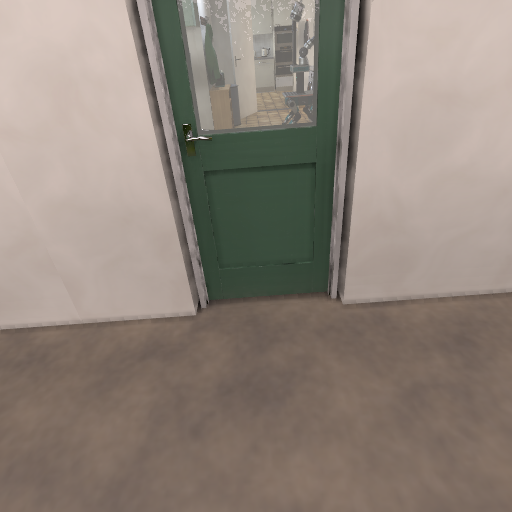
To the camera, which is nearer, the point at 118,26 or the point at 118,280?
the point at 118,26

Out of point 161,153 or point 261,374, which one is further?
point 261,374

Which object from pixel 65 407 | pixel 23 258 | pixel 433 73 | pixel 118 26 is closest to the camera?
pixel 118 26

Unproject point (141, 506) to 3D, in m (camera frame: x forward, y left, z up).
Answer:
(1.215, 0.416, -0.909)

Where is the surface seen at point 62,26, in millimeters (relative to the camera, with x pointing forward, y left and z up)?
(1249, 722, 856)

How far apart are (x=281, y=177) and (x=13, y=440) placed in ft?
5.64

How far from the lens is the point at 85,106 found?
4.589 ft

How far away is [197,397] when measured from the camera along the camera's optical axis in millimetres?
1573

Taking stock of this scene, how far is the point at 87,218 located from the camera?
1.68 meters

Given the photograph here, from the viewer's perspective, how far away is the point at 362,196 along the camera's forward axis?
165.7 centimetres

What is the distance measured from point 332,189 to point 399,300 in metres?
0.82

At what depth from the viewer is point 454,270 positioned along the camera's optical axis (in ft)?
6.31

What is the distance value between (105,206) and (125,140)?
1.163ft

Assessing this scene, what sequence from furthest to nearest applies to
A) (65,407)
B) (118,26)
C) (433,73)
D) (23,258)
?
(23,258) > (65,407) > (433,73) > (118,26)

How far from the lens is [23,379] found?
173.3cm

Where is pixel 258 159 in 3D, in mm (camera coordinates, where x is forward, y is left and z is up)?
(1666, -12, 480)

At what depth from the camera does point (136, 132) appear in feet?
4.79

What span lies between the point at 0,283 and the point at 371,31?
2214 millimetres

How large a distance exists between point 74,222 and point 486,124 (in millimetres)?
1992

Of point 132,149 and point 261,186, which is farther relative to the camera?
point 261,186

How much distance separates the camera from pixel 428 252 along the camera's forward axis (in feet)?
6.07

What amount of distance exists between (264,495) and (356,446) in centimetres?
40.5

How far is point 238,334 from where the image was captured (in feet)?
6.20
